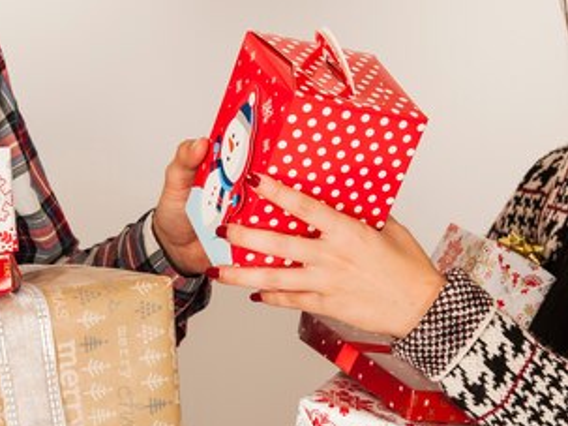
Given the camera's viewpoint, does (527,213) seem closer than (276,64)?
No

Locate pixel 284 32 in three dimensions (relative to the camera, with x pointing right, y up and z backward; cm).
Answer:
(0, 35, -244)

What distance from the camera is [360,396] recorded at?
1356mm

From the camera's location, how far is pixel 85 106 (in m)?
2.39

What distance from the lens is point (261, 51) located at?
127 centimetres

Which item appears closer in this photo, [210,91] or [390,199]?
[390,199]

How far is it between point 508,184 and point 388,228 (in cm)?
127

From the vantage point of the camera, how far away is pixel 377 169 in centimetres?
123

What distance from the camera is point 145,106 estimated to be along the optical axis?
2426mm

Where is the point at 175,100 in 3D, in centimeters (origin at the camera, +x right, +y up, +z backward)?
(-21, 22, -243)

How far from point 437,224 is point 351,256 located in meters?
1.29

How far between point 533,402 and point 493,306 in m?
0.10

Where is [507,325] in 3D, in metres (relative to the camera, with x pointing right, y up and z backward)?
(0.23, -0.11, -1.28)

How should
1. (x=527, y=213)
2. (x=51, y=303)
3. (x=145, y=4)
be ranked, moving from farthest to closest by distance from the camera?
1. (x=145, y=4)
2. (x=527, y=213)
3. (x=51, y=303)

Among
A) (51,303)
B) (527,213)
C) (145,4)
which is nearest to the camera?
(51,303)

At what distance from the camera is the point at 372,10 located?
8.07 ft

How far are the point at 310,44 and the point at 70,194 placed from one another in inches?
45.4

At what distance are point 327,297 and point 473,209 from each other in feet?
4.29

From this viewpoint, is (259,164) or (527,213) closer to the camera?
(259,164)

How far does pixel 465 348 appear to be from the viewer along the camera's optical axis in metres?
1.27

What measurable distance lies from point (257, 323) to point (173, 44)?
0.61 meters

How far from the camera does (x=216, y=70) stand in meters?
2.44

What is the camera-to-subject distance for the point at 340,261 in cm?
125
